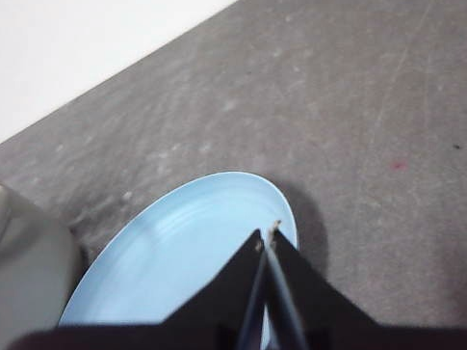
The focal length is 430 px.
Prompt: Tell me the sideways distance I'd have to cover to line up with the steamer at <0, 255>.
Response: It's 18.1 centimetres left.

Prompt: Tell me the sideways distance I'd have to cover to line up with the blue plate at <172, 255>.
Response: It's 7.5 centimetres left.

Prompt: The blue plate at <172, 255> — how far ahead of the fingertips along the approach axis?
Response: Around 18.1 centimetres forward.

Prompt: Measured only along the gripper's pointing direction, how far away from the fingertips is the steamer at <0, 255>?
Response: Still 13.8 centimetres.

